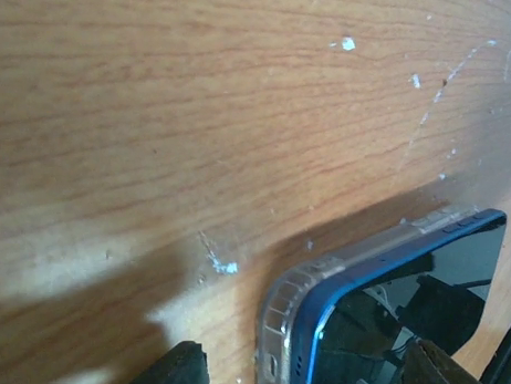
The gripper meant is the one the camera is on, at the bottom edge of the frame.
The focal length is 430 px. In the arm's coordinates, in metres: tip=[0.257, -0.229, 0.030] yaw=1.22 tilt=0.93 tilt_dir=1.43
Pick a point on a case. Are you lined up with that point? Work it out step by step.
Case: pixel (289, 290)
Spot straight below the gripper: (229, 332)
Offset right in the image ≈ 0.017 m
Offset up in the image ≈ 0.007 m
Image right, in the arm's axes = (cos(yaw), sin(yaw)) = (cos(1.22), sin(1.22)) = (0.344, 0.939)
Image up, in the arm's axes = (-sin(yaw), cos(yaw)) = (-0.939, 0.344)
Move = offset right × image right + offset up × image up = 0.017 × (0.344, 0.939) + 0.007 × (-0.939, 0.344) = (-0.001, 0.018) m
New position = tip + move = (0.257, -0.229) + (-0.001, 0.018) = (0.256, -0.211) m
Distance to move = √((-0.001)² + 0.018²) = 0.018 m
Lined up (within 0.02 m)? 0.018 < 0.02, so yes
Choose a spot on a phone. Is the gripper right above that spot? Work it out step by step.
Phone: pixel (341, 318)
Spot straight below the gripper: (229, 332)
Offset right in the image ≈ 0.024 m
Offset up in the image ≈ -0.001 m
Image right, in the arm's axes = (cos(yaw), sin(yaw)) = (cos(1.22), sin(1.22)) = (0.344, 0.939)
Image up, in the arm's axes = (-sin(yaw), cos(yaw)) = (-0.939, 0.344)
Move = offset right × image right + offset up × image up = 0.024 × (0.344, 0.939) + (-0.001) × (-0.939, 0.344) = (0.009, 0.022) m
New position = tip + move = (0.257, -0.229) + (0.009, 0.022) = (0.266, -0.207) m
Distance to move = √(0.009² + 0.022²) = 0.024 m
Lined up (within 0.02 m)? 0.024 ≥ 0.02, so no
